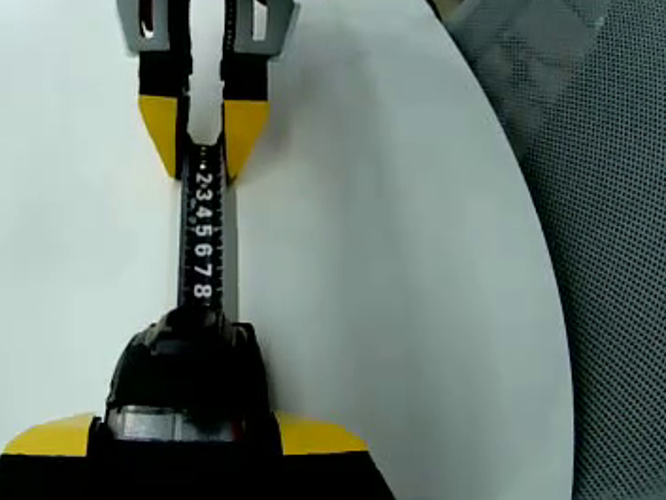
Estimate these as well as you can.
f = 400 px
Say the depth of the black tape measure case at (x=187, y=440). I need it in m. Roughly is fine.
around 0.08 meters

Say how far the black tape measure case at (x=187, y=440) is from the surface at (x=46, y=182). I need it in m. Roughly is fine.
around 0.19 meters

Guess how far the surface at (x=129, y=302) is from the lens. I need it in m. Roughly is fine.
around 0.17 meters

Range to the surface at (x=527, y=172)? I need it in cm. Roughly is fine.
around 27 centimeters

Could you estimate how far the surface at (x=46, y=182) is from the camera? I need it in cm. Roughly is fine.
around 19 centimeters

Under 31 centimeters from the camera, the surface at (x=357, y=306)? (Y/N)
Y

